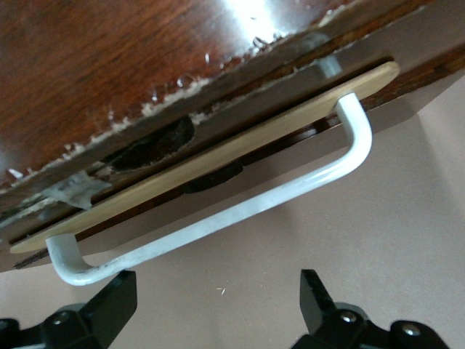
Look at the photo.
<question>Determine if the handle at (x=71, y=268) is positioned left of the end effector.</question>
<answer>yes</answer>
